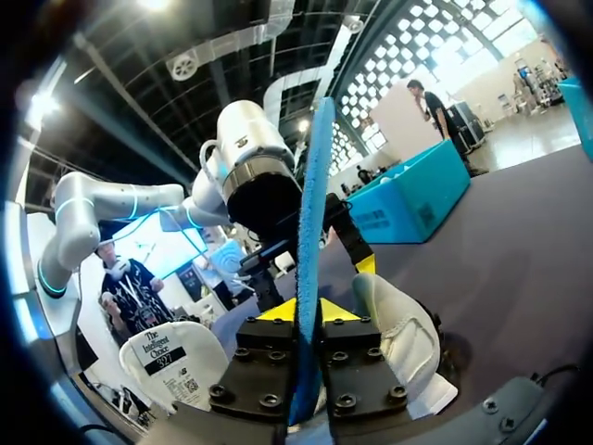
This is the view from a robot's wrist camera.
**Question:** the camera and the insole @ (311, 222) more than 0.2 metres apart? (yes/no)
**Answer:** no

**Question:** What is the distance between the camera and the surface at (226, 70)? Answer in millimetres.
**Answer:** 3462 millimetres

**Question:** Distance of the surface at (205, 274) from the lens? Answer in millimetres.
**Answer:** 3124 millimetres

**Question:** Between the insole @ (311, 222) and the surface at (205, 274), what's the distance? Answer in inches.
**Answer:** 145.2 inches

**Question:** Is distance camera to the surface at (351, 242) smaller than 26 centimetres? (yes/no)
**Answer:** yes

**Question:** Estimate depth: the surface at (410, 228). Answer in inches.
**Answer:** 14.1 inches

